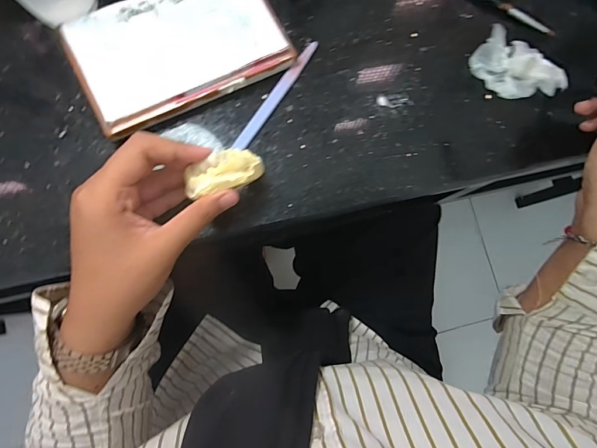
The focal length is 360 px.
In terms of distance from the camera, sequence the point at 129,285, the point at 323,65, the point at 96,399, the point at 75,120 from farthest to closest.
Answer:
the point at 323,65 → the point at 75,120 → the point at 96,399 → the point at 129,285

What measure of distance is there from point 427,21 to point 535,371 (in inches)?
12.45

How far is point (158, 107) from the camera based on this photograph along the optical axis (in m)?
0.26

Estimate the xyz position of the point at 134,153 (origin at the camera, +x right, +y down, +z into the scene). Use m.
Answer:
(-0.092, -0.039, 0.201)

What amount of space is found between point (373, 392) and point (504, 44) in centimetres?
30.6

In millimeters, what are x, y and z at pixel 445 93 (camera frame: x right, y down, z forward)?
(124, -111, 309)

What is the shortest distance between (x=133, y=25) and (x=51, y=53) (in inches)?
2.68

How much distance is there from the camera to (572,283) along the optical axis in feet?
0.93

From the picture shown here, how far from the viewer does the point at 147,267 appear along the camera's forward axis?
0.695ft

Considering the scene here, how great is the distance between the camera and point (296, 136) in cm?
28.8

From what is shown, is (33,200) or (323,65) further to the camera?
(323,65)

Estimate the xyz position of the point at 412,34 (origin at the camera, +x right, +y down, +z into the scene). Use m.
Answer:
(0.099, -0.165, 0.315)

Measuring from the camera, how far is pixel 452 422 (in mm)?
222

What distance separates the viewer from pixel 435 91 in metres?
0.31

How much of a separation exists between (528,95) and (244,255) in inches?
13.46

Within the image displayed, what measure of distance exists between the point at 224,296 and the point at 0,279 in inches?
9.69

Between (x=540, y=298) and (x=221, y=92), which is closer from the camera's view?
(x=221, y=92)

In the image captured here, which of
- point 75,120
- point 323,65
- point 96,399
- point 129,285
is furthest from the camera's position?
point 323,65

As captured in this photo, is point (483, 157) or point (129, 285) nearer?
point (129, 285)

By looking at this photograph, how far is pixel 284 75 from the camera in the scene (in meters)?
0.29

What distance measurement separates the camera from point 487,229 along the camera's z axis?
1.13 meters

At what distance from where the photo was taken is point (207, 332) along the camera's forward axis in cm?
44.4

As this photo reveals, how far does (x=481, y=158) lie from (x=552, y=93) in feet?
0.29
